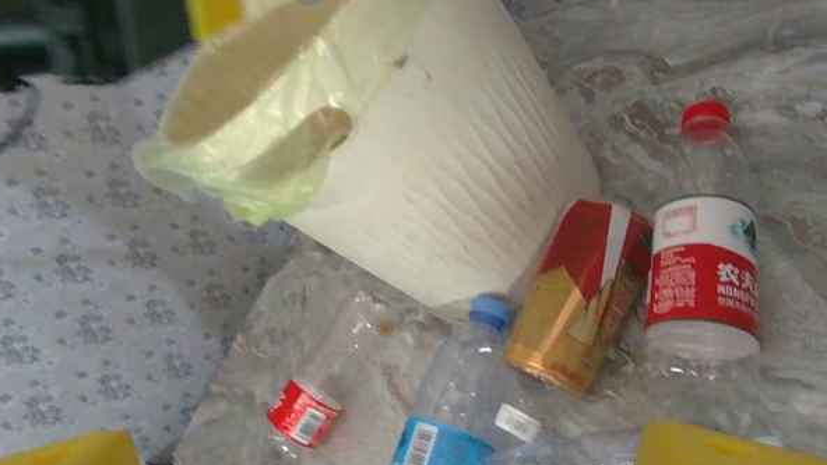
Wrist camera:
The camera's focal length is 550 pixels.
Prompt: Would you say the red-capped bottle at (701, 277) sits to the left of the gripper? Return JSON.
Response: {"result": false}

Prompt: The blue-capped bottle at (443, 441) stays put; if you carried the red-capped bottle at (701, 277) there, would you move it right or left across the image? Return JSON.
Response: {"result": "left"}

Prompt: Which horizontal direction in the frame leads the red-and-gold bottle at (579, 295) to the blue-capped bottle at (443, 441)? Return JSON.
Response: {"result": "left"}

Prompt: Image-space vertical direction needed to move the blue-capped bottle at (443, 441) onto the red-and-gold bottle at (579, 295): up or down? Return JSON.
Response: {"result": "up"}

